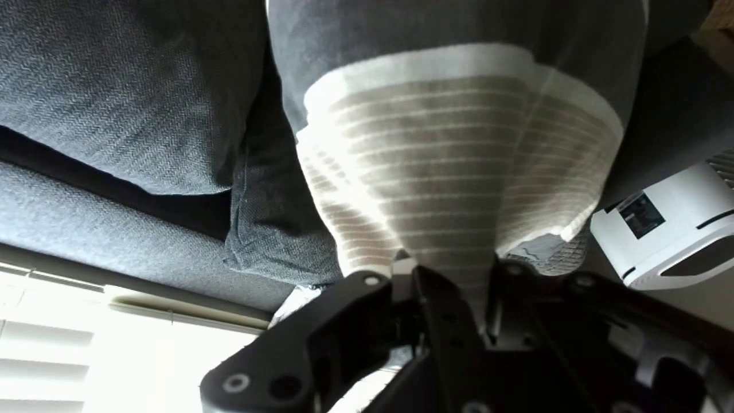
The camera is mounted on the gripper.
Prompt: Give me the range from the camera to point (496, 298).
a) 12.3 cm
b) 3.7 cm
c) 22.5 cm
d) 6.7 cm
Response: a

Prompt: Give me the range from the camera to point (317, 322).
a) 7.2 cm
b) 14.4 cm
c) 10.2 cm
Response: c

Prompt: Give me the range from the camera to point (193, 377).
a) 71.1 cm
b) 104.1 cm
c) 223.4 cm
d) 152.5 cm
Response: a

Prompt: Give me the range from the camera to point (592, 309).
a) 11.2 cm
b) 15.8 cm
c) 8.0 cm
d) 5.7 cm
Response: a

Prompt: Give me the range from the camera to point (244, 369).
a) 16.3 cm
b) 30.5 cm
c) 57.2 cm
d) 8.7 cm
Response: d

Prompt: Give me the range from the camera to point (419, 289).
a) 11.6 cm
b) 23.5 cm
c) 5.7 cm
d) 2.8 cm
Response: a

